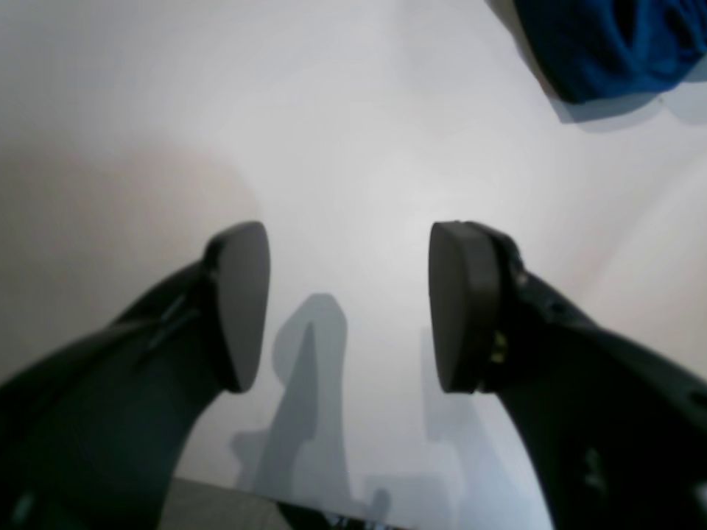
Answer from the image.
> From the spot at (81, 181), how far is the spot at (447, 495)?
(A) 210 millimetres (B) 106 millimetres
A
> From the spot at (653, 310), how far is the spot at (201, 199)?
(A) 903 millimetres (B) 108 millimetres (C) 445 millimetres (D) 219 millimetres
D
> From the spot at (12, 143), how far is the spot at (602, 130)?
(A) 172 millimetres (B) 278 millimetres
B
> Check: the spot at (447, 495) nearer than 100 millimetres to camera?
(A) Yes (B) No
B
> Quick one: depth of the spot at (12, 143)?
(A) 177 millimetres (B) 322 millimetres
A
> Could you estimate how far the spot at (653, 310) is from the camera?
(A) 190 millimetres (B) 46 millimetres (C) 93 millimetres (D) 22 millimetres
A
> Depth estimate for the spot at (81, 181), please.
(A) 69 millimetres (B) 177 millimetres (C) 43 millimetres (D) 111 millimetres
B
